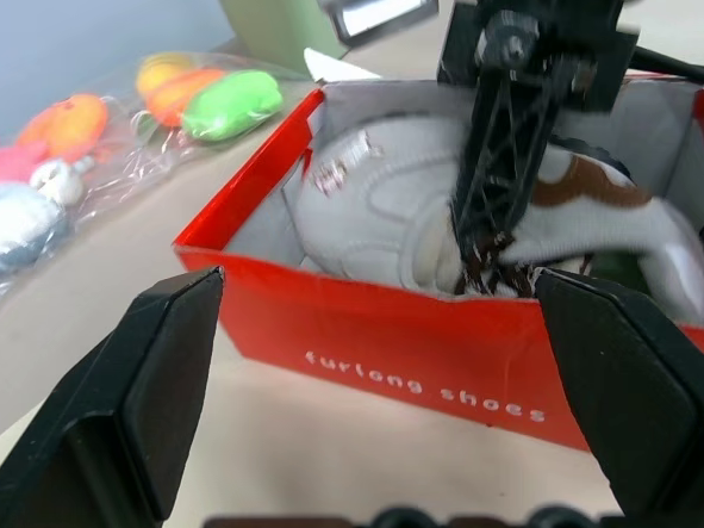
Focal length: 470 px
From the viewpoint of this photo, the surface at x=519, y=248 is 0.17 m away.
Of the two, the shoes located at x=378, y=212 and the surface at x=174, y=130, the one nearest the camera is the shoes located at x=378, y=212.
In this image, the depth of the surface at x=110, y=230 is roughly 0.36 m.
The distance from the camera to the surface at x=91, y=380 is 0.06 m.
